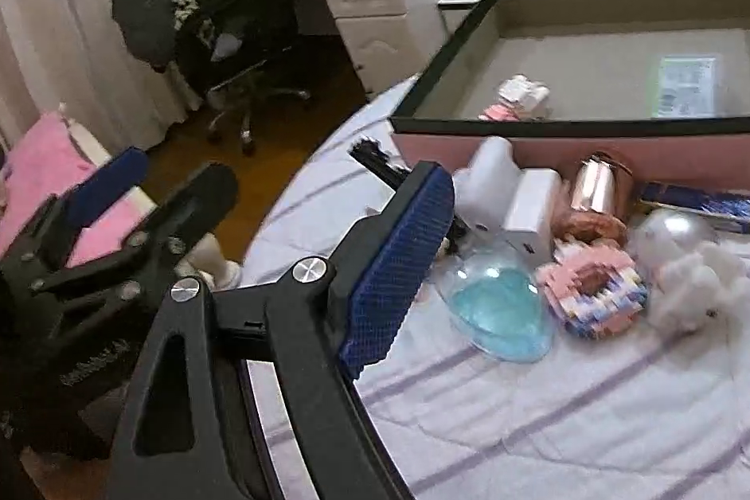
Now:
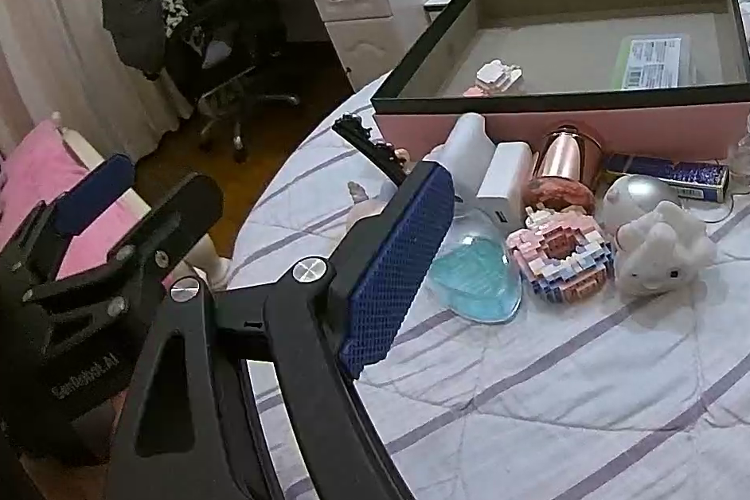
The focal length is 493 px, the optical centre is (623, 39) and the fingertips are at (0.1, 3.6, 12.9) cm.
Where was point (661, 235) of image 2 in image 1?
[704, 279]
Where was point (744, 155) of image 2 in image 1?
out of view
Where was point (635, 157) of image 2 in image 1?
[669, 186]
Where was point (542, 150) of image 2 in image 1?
[572, 177]
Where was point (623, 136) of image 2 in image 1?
[657, 165]
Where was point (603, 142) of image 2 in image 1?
[636, 170]
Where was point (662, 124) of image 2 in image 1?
[698, 154]
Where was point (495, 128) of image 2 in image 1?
[522, 154]
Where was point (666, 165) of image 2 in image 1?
[701, 195]
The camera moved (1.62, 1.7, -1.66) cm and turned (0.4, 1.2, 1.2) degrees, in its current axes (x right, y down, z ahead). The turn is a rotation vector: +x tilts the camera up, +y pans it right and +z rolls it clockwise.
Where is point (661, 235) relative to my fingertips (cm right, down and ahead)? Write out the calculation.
Match in image 1: (704, 279)
Lens distortion: too large to triangulate
Estimated depth ~ 22.2 cm
Right of the camera ~ 1.8 cm
Down from the camera ~ 9.4 cm
Offset = (right, down, depth) - fingertips = (1.8, 9.4, 22.2) - (0.1, 3.6, 12.9) = (1.7, 5.8, 9.3) cm
Between the fingers? no
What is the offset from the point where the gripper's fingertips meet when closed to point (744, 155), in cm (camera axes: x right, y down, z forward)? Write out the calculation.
Match in image 1: out of view, so can't triangulate
Estimated depth ~ 30.8 cm
Right of the camera ~ 7.9 cm
Down from the camera ~ 7.6 cm
Offset = (right, down, depth) - fingertips = (7.9, 7.6, 30.8) - (0.1, 3.6, 12.9) = (7.8, 4.0, 17.9) cm
Between the fingers? no
